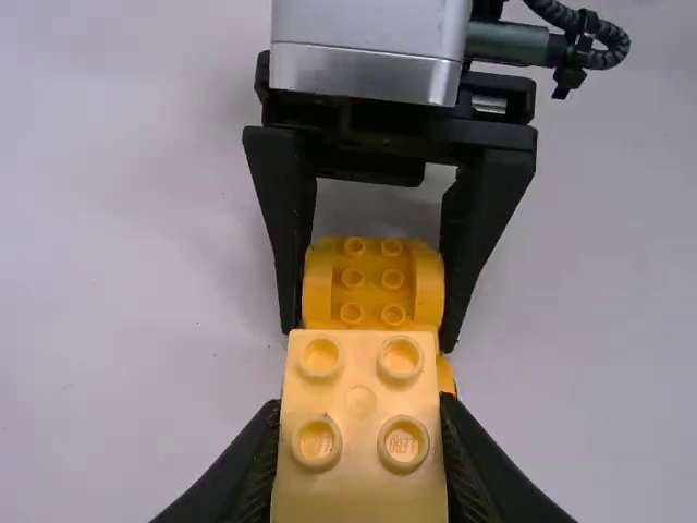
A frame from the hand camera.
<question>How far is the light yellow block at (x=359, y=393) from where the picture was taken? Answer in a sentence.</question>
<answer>The camera sees the light yellow block at (x=359, y=393) at a depth of 8.8 cm.</answer>
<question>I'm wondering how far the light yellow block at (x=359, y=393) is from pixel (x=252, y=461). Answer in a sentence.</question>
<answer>The distance separating pixel (x=252, y=461) and the light yellow block at (x=359, y=393) is roughly 2.8 cm.</answer>
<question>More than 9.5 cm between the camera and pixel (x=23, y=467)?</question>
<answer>yes</answer>
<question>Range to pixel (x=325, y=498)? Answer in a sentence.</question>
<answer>The camera sees pixel (x=325, y=498) at a depth of 8.0 cm.</answer>
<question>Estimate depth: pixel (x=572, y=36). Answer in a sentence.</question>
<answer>The depth of pixel (x=572, y=36) is 13.8 cm.</answer>
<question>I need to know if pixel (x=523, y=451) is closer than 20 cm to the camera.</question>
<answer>yes</answer>
